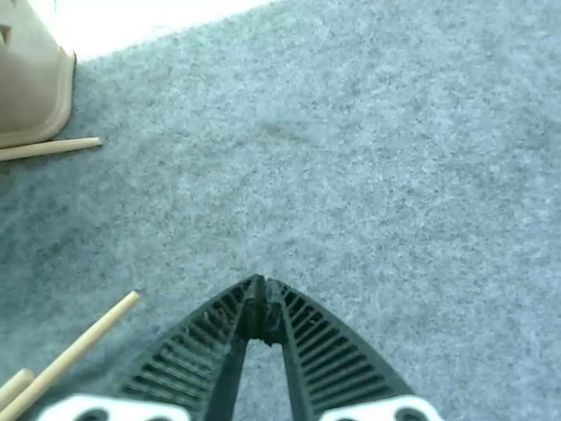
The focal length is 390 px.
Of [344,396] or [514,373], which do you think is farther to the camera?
[514,373]

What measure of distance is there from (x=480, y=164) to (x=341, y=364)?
5.30 inches

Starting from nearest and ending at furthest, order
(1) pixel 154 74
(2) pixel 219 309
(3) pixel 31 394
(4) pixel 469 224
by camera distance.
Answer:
1. (2) pixel 219 309
2. (3) pixel 31 394
3. (4) pixel 469 224
4. (1) pixel 154 74

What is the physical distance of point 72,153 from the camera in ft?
0.65

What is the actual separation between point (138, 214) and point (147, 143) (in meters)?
0.04

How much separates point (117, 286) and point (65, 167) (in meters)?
0.07

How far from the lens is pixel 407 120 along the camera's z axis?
19.7 centimetres

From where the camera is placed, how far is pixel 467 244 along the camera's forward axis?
169 millimetres

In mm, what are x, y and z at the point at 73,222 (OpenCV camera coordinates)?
(-100, 5, 182)

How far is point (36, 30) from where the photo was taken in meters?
0.19

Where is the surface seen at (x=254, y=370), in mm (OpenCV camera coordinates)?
(-14, 62, 153)

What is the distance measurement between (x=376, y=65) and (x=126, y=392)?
192 millimetres

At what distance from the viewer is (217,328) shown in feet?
0.34

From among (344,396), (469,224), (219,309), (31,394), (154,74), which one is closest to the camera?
(344,396)

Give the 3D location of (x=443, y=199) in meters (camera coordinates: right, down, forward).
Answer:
(0.069, -0.005, 0.178)

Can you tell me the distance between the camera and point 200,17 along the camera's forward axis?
0.23 metres

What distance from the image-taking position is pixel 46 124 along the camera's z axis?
0.20m

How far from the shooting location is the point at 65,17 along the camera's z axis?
0.784ft

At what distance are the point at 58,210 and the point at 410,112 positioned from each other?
0.18m

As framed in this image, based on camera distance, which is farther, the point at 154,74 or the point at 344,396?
the point at 154,74

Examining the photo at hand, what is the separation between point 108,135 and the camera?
0.20m

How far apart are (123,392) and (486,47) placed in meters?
0.23

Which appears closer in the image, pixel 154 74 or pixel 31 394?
pixel 31 394
